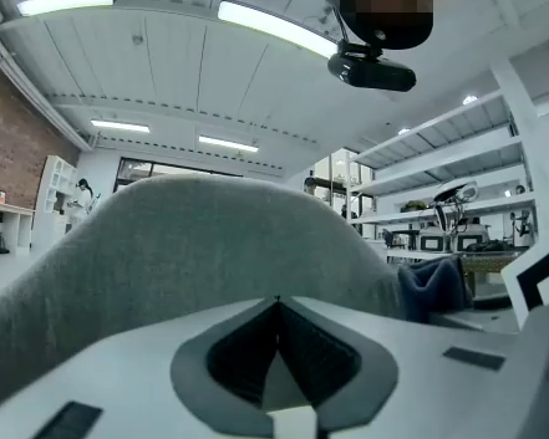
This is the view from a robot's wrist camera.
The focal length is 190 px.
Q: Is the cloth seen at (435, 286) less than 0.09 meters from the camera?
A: no
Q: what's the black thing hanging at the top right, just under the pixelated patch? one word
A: camera
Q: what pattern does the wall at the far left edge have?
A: reddish-brown brick
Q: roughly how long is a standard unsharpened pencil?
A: about 19 cm
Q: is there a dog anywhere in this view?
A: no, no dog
